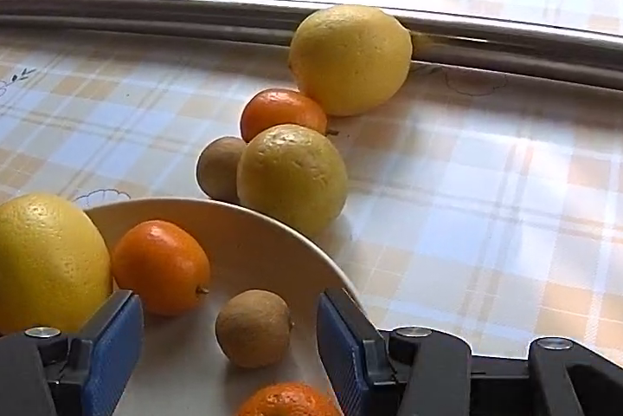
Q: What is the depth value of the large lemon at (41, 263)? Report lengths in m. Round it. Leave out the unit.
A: 0.23
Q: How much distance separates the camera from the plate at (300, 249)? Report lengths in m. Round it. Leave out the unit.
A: 0.24
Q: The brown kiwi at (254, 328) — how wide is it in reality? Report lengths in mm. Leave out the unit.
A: 28
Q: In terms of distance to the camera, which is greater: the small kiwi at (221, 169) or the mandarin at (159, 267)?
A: small kiwi
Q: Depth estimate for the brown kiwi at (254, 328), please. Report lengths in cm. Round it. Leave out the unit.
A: 22
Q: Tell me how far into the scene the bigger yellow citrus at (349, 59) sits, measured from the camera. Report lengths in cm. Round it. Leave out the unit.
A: 30
